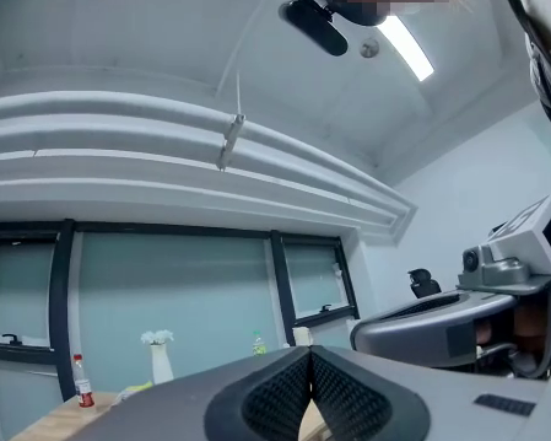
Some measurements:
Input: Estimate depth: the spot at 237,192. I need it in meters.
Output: 1.41 meters.
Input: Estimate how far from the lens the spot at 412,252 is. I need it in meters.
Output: 1.93 meters.
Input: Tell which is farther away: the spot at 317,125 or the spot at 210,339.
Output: The spot at 317,125.
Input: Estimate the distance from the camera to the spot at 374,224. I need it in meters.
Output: 2.14 meters.
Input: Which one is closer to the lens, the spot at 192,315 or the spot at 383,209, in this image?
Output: The spot at 192,315.
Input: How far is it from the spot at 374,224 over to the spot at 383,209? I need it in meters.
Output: 0.23 meters.
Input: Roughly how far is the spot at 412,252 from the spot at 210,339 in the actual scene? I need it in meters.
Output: 2.38 meters.
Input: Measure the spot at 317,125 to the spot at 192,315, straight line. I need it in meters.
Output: 2.37 meters.
